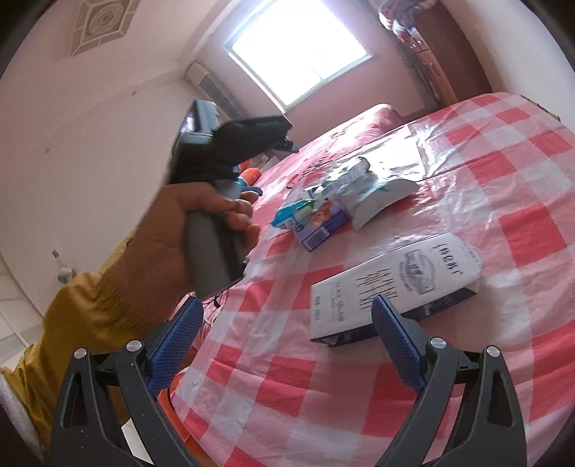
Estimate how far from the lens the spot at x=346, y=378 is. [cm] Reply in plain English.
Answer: The distance between the lens and the spot at x=346, y=378 is 14.4 cm.
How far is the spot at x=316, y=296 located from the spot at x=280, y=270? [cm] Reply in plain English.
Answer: Taking depth into account, the spot at x=316, y=296 and the spot at x=280, y=270 are 15.1 cm apart.
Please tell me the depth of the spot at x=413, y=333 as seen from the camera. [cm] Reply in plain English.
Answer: The depth of the spot at x=413, y=333 is 7.4 cm.
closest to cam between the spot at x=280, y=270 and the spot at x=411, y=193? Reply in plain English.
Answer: Between the spot at x=280, y=270 and the spot at x=411, y=193, the one closer to the camera is the spot at x=411, y=193.
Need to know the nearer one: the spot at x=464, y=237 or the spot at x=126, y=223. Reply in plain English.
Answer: In this photo, of the spot at x=464, y=237 and the spot at x=126, y=223, the one closer to the camera is the spot at x=464, y=237.
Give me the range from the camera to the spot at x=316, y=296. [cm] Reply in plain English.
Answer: From where the picture was taken, the spot at x=316, y=296 is about 19.0 cm away.
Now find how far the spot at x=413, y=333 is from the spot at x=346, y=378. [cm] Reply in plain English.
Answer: The Euclidean distance from the spot at x=346, y=378 to the spot at x=413, y=333 measures 9.9 cm.
